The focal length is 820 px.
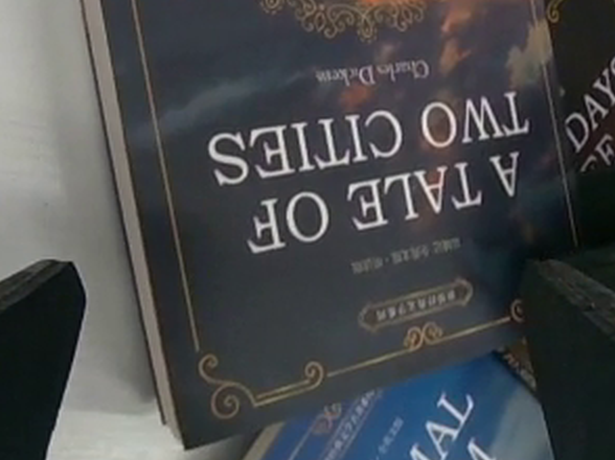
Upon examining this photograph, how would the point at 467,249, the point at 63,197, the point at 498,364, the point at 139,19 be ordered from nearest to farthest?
the point at 139,19, the point at 63,197, the point at 467,249, the point at 498,364

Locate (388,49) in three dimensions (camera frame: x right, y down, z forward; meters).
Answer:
(0.024, -0.054, 0.242)

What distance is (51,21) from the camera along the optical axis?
22.5 cm

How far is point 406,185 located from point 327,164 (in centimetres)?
2.8

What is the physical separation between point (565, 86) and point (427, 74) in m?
0.086

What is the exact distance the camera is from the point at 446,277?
25.0 cm

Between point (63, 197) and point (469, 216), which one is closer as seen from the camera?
point (63, 197)

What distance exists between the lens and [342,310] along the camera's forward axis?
0.232 m

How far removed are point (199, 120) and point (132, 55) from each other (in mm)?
24

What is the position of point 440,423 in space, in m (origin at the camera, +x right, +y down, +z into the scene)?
(0.045, 0.065, 0.277)

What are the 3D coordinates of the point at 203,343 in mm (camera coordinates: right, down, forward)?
(-27, 30, 216)

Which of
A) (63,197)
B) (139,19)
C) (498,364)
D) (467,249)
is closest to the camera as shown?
(139,19)

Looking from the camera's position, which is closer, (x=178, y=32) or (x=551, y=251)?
(x=178, y=32)

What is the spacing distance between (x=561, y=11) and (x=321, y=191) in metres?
0.141

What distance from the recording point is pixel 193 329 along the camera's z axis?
21.5 centimetres

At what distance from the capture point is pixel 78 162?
0.231 m

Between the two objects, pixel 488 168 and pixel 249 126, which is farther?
pixel 488 168

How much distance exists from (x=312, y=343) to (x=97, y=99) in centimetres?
9.2

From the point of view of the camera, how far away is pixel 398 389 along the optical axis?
0.883 feet

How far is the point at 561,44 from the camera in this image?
1.008 ft

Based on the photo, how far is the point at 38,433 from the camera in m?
0.135

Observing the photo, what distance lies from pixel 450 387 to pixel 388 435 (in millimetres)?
29

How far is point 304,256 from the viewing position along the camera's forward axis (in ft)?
0.745
